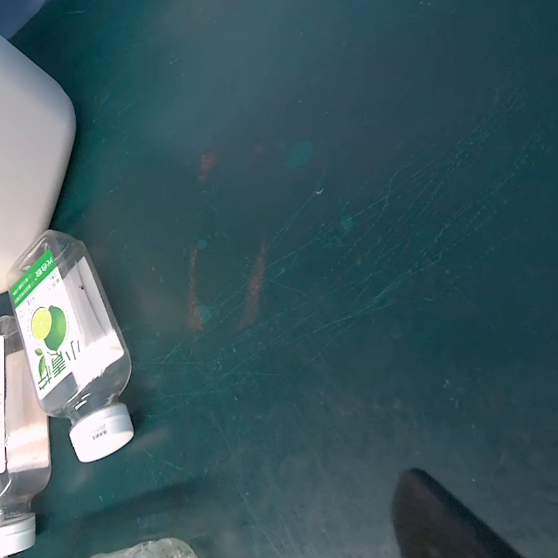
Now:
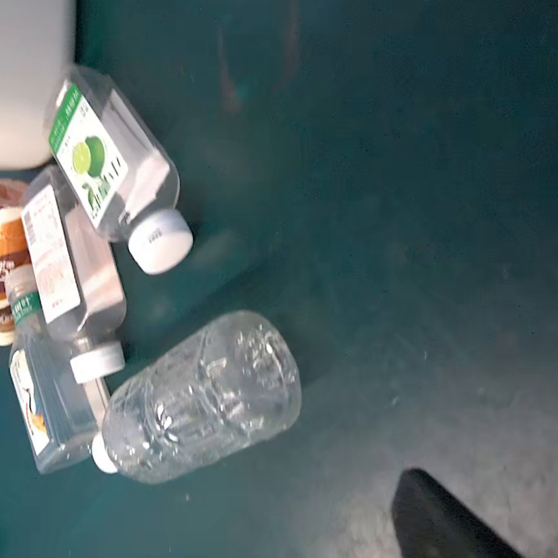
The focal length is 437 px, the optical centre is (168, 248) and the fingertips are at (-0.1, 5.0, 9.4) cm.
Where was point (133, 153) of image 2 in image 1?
[93, 339]
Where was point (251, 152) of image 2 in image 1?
[203, 371]
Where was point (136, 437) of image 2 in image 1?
out of view
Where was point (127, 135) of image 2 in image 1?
[91, 319]
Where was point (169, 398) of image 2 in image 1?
out of view
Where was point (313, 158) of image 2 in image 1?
[256, 401]
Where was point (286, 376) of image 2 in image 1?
out of view
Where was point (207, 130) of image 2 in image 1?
[166, 333]
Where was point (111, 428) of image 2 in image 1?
out of view
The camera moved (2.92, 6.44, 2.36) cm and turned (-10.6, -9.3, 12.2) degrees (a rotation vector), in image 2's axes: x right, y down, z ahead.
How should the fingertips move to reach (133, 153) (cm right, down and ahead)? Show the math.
Match in image 1: (93, 339)
Lens distortion: small, but non-square pixels can throw off triangulation
Estimated depth ≈ 28.5 cm
Right of the camera ≈ -2.3 cm
Down from the camera ≈ -5.8 cm
Offset = (right, down, depth) − fingertips = (-2.3, -5.8, 28.5) − (-0.1, 5.0, 9.4) = (-2.2, -10.8, 19.1) cm
Between the fingers? no
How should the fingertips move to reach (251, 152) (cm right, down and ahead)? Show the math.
Match in image 1: (203, 371)
Lens distortion: small, but non-square pixels can throw off triangulation
Estimated depth ≈ 26.0 cm
Right of the camera ≈ 5.0 cm
Down from the camera ≈ -5.3 cm
Offset = (right, down, depth) − fingertips = (5.0, -5.3, 26.0) − (-0.1, 5.0, 9.4) = (5.1, -10.3, 16.6) cm
Between the fingers? no
